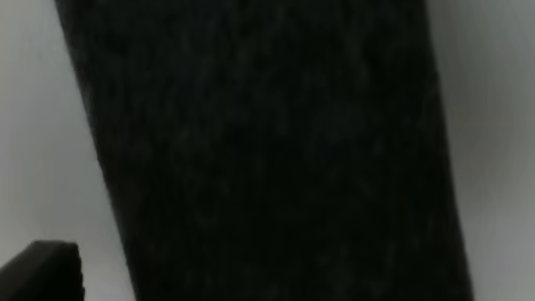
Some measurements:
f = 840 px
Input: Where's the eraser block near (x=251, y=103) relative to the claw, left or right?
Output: left
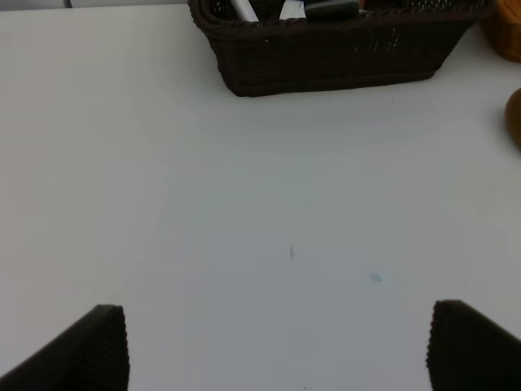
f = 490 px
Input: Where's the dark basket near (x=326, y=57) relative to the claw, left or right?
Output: right
